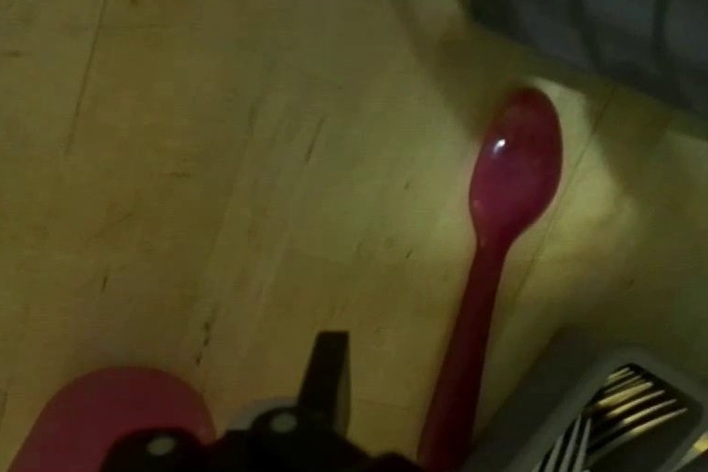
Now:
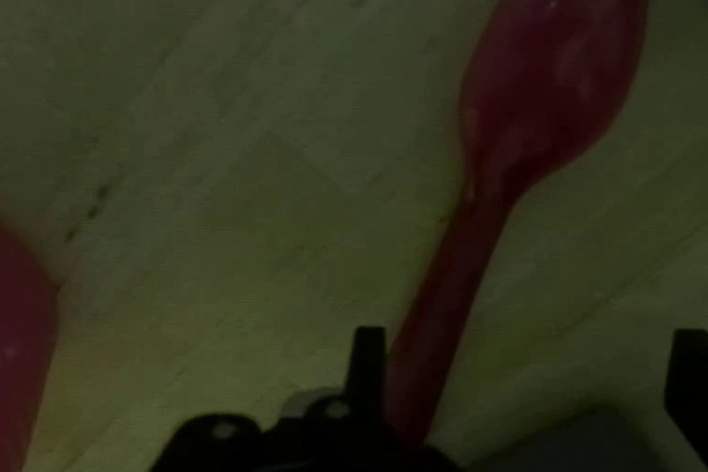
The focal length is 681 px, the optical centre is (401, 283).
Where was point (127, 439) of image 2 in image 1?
out of view
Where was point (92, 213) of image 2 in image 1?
[206, 340]
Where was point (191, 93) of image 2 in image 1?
[237, 247]
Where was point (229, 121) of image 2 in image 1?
[263, 252]
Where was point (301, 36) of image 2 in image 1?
[284, 190]
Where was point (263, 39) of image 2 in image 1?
[264, 201]
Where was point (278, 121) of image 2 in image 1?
[290, 241]
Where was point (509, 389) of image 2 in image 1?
[505, 342]
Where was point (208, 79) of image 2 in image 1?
[243, 235]
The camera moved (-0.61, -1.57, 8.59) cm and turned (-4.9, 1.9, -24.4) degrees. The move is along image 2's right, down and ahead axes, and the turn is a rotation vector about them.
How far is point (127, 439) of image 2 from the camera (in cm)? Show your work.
In image 1: out of view, so can't triangulate
Depth by eye ≈ 19.1 cm
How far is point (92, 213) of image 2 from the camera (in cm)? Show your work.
In image 1: (206, 340)
Lens distortion: small
Corrected for the turn = (206, 340) rotated by (4.9, -1.9, 24.4) degrees = (188, 192)
Parallax in x = 188 − 92 = 96 px
Pixels from centre = 188 − 401 = -213 px
Depth = (focal length × move right − pixels from centre × move ahead) ÷ parallax = (681 × (-0.61) − (-213) × 8.59) ÷ 96 = (-415.41 − (-1829.67)) ÷ 96 = 1414.26 ÷ 96 = 14.7 cm
